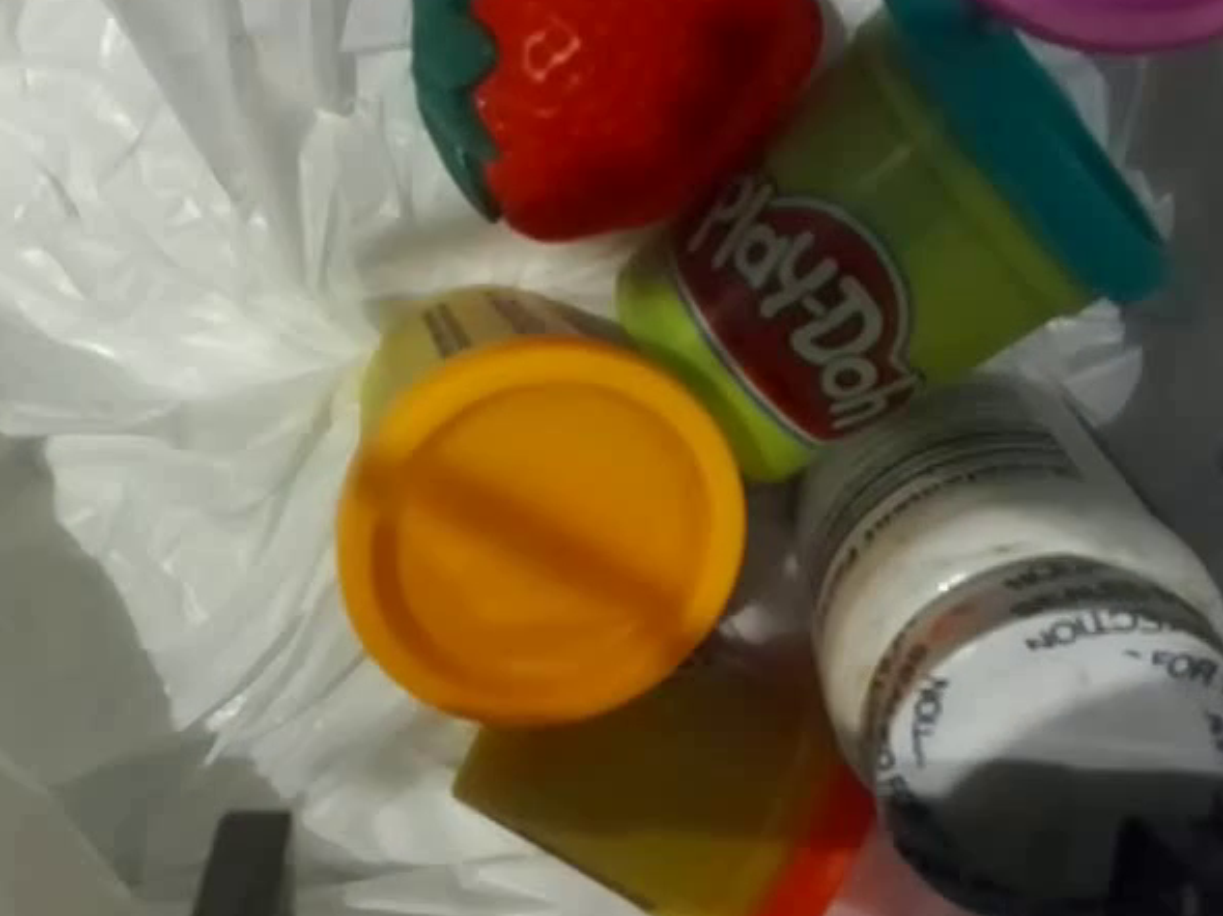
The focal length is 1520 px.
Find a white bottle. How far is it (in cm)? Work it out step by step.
Position in the image: (1035, 672)
Edge pixels: (844, 754), (1191, 550)
Span in the image = √((1191 − 844)² + (754 − 550)²) = 403 px
Actual span ≈ 4.3 cm
Distance from the camera = focal length × actual span ÷ span in the image = 1520 × 4.3 ÷ 403 = 16.2 cm
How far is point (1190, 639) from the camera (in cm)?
15.5
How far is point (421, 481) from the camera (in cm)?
18.7
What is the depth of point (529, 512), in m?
0.190
